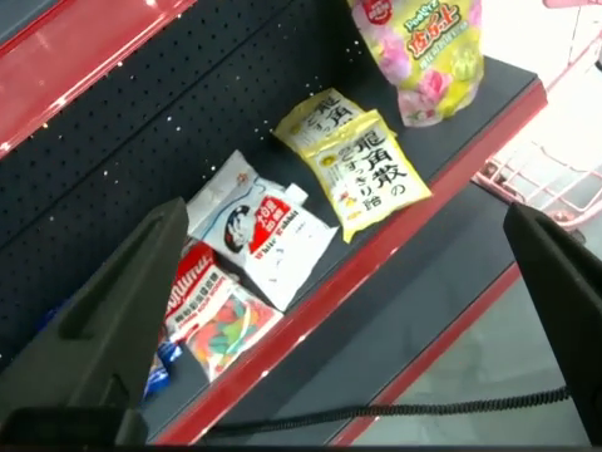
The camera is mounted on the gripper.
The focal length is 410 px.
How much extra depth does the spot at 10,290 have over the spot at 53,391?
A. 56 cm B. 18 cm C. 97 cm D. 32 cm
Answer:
A
